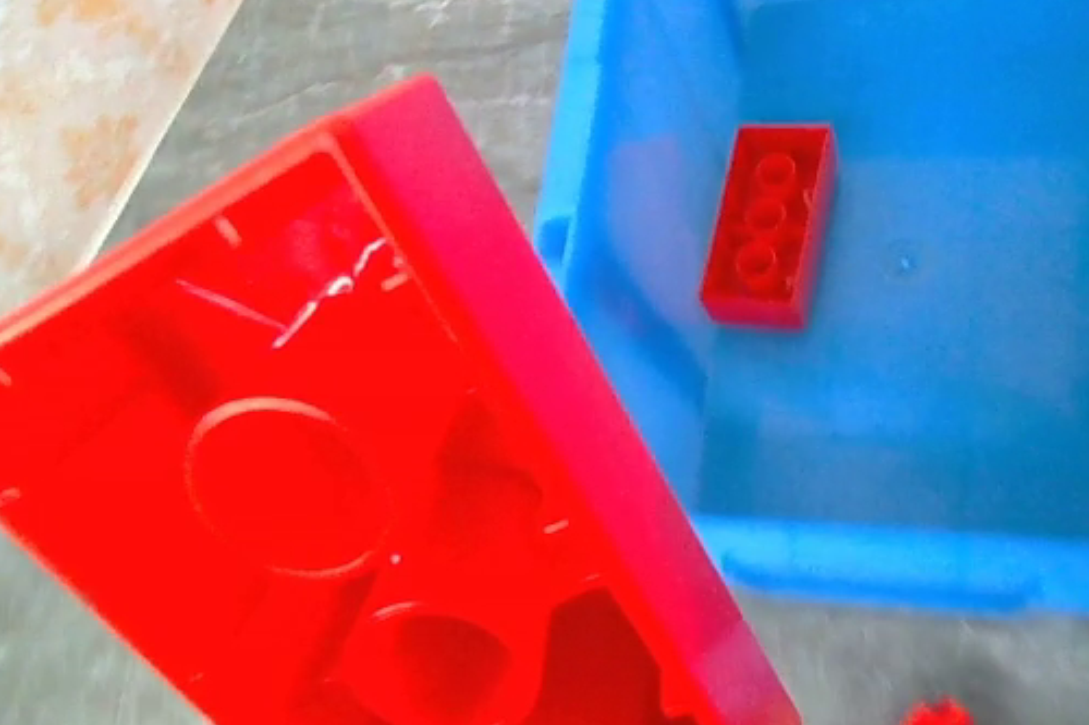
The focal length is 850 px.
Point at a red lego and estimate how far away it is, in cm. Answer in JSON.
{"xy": [319, 438], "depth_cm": 5.6}
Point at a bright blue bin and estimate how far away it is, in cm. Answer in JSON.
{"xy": [1044, 395], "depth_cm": 25.4}
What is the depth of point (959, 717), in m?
0.218
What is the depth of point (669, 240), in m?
0.252
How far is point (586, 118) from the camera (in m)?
0.200
